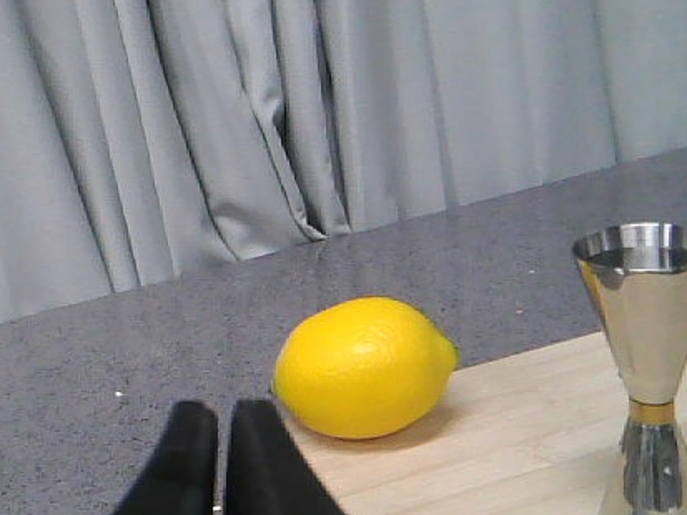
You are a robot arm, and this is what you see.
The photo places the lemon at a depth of thirty-eight centimetres.
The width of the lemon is eight centimetres.
